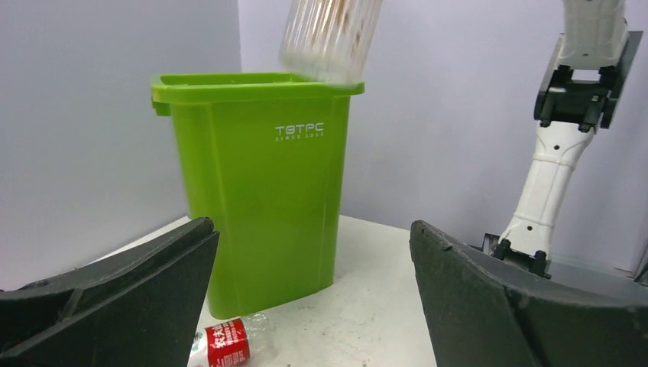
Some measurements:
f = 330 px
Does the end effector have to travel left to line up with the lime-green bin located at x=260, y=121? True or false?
True.
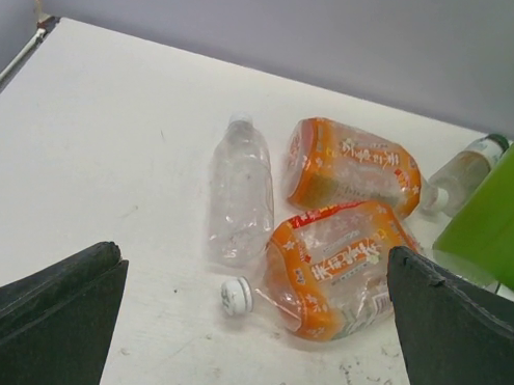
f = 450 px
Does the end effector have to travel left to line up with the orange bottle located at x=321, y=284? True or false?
False.
